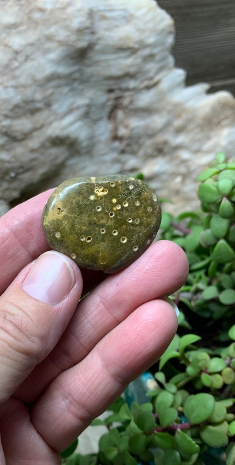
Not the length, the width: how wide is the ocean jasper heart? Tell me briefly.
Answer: Somewhere near 1.5 inches.
